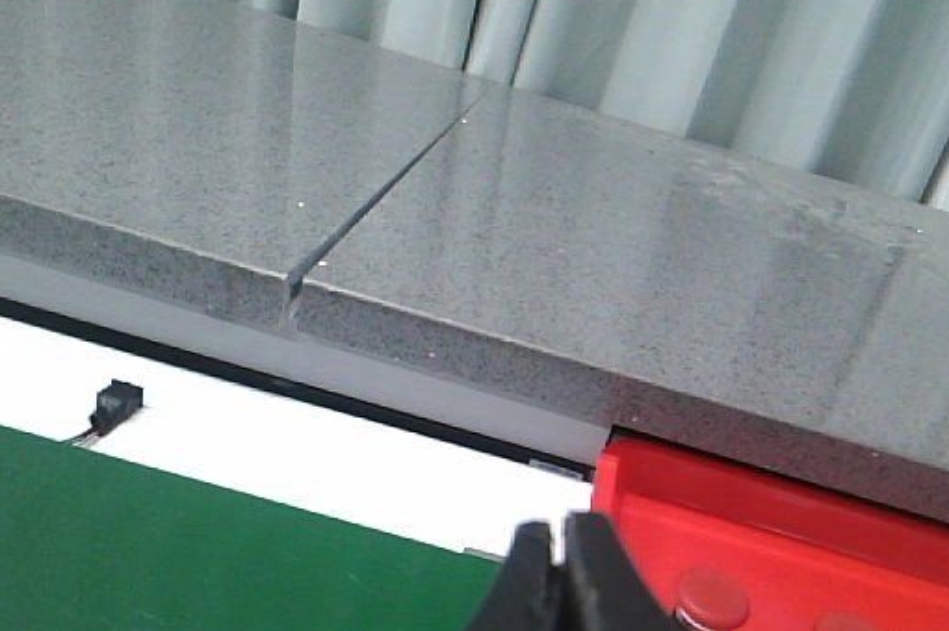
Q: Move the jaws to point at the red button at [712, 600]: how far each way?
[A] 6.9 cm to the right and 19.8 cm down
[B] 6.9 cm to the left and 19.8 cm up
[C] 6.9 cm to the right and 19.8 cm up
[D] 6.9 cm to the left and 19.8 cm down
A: A
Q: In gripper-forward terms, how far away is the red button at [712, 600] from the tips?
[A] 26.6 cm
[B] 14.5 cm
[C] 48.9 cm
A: A
